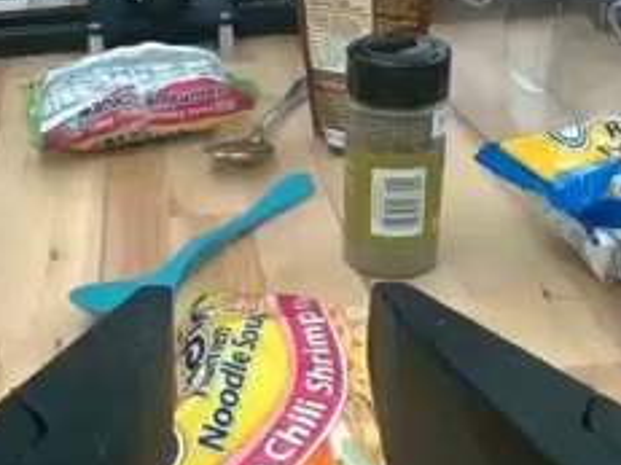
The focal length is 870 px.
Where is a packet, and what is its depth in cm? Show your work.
Pixel: (149, 92)
Opposite edges: (31, 113), (234, 75)
Size in the image = sqrt((234 - 31)^2 + (113 - 75)^2) = 207 px
Physical size ≈ 12.9 cm
Depth = focal length * physical size / size in the image = 870 * 12.9 / 207 = 54.2 cm
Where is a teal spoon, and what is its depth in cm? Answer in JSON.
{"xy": [272, 205], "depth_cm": 46.7}
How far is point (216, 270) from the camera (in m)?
0.42
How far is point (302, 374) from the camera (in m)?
0.28
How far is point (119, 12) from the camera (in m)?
0.72
